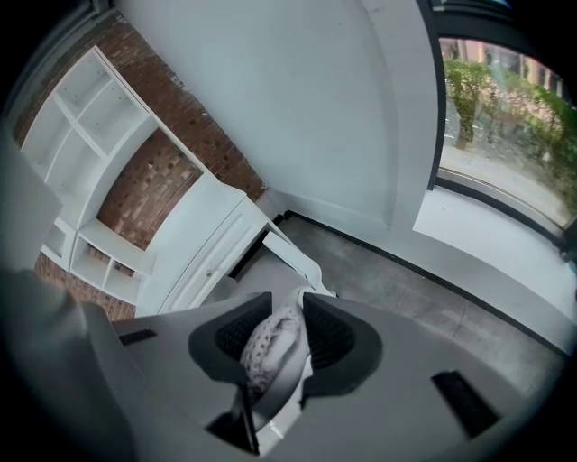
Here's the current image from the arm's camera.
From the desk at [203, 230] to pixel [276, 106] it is 0.517 m.
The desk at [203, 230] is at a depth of 0.443 m.
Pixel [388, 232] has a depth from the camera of 0.556 m.
